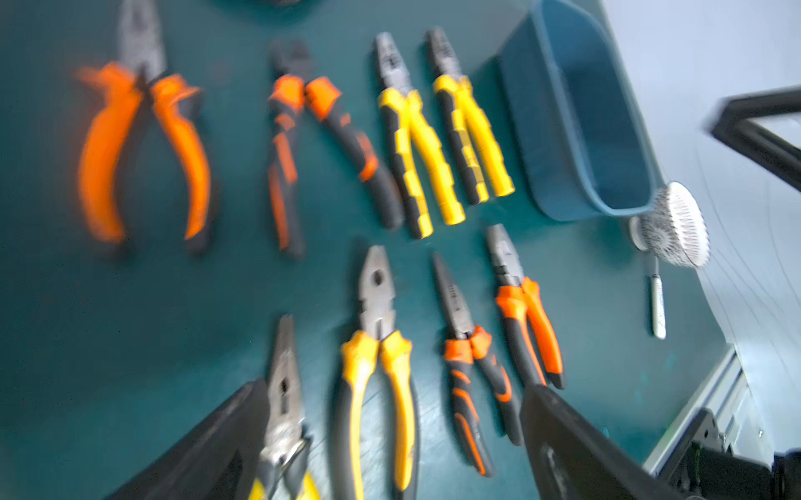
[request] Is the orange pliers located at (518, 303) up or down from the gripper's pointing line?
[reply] down
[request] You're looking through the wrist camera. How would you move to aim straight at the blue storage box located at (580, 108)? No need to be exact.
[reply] right by 26 centimeters, then up by 7 centimeters
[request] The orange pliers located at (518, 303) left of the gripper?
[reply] no
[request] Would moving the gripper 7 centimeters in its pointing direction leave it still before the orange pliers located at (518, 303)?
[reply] yes
